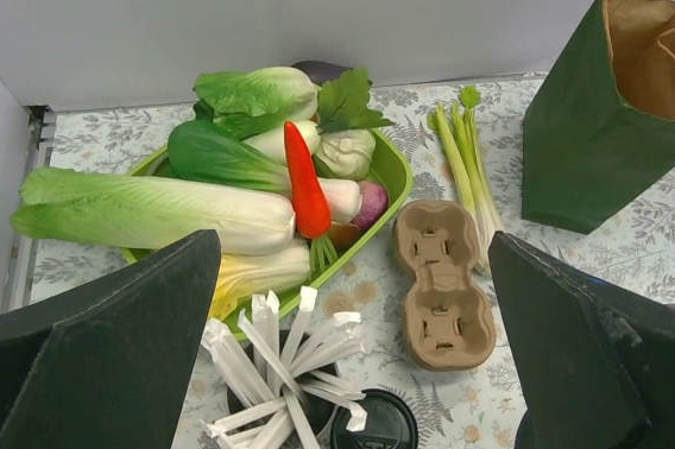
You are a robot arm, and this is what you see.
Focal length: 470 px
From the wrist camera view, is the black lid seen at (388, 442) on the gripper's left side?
no

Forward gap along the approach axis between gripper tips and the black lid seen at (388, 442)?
2.6 cm ahead.

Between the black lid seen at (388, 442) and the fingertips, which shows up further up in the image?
The fingertips are further up in the image.

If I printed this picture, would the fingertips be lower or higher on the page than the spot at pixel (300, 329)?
In the picture, the fingertips appear higher than the spot at pixel (300, 329).

